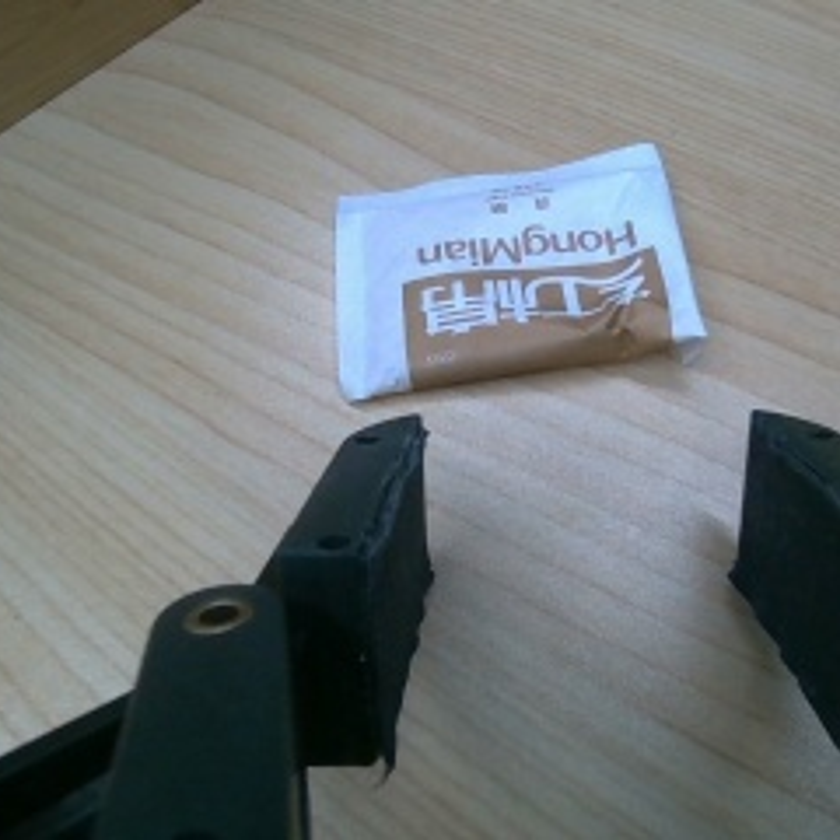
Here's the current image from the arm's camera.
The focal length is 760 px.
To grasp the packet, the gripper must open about 5.9 cm.
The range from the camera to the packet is 12.9 cm.
